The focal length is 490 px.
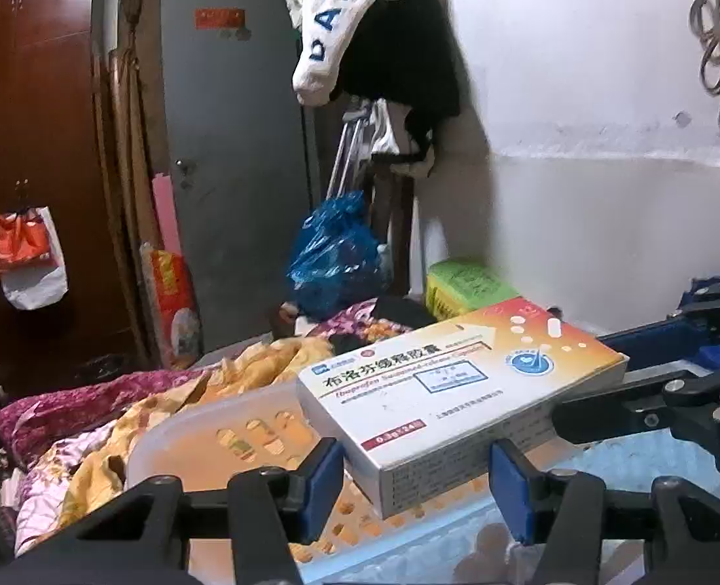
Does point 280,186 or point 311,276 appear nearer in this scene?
point 311,276

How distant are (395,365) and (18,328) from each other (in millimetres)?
2332

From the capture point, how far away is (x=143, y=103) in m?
2.277

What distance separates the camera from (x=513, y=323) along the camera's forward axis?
0.210m

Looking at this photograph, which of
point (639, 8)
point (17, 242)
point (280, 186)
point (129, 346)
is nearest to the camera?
point (639, 8)

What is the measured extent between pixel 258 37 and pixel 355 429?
262.4 cm

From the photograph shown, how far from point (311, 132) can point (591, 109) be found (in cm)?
191.9

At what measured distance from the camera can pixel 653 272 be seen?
0.815 m

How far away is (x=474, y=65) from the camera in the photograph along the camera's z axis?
1181mm

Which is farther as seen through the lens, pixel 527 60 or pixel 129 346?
pixel 129 346

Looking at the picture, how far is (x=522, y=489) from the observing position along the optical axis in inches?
4.30

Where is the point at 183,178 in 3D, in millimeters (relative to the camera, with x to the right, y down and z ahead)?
(-902, -587, 2329)

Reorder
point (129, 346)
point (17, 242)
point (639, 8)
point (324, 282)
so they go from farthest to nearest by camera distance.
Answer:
point (129, 346) > point (17, 242) > point (324, 282) > point (639, 8)

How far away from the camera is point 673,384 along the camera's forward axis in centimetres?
13.1

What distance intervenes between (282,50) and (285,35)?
3.37 inches

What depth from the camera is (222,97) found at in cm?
231.5

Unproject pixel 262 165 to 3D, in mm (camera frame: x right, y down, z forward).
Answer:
(-523, -677, 2507)

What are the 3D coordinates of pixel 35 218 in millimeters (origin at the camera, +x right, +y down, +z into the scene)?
(-1432, -355, 1783)

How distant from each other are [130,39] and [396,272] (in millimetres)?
2006

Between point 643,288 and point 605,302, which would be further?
point 605,302

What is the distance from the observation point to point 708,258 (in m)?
0.693

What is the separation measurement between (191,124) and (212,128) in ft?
0.372

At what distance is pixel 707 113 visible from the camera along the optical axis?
63.3 centimetres
